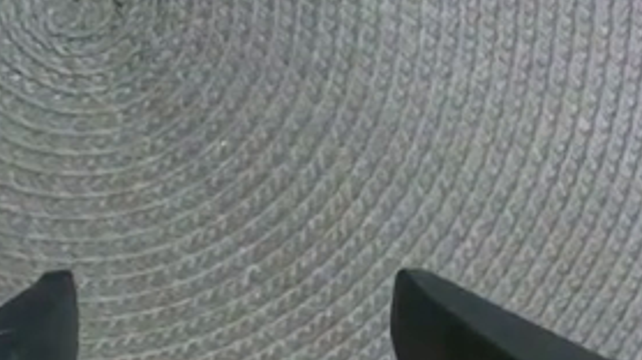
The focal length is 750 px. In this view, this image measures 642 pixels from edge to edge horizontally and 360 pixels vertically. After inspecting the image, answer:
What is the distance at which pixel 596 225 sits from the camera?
224 millimetres

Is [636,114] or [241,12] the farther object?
[636,114]

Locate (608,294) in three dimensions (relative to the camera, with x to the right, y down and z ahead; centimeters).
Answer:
(7.9, 3.2, 22.8)

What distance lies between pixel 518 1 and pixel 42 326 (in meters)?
0.17

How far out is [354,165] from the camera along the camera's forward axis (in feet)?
0.66

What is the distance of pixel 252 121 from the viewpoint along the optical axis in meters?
0.19

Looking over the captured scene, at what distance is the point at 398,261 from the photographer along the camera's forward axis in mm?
209

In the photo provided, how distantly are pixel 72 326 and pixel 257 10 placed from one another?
0.12 m

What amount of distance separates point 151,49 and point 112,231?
0.05m

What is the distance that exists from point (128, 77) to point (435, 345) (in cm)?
11.5

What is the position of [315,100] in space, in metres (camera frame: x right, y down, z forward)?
(-0.002, -0.020, 0.197)

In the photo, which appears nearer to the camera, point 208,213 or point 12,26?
point 12,26

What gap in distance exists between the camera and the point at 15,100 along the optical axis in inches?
6.87

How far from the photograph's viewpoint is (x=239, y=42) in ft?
0.62

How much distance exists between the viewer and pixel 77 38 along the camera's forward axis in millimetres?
177

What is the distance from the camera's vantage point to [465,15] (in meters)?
0.21

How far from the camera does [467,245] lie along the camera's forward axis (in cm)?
21.4

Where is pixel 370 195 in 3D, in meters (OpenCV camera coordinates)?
(0.012, 0.004, 0.205)

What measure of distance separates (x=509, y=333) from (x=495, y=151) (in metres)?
0.13

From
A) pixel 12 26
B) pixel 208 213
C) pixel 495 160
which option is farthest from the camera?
pixel 495 160

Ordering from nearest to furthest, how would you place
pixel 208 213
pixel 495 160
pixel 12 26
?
pixel 12 26 < pixel 208 213 < pixel 495 160

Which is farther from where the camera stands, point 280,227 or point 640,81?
point 640,81

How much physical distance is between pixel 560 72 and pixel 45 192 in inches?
5.51
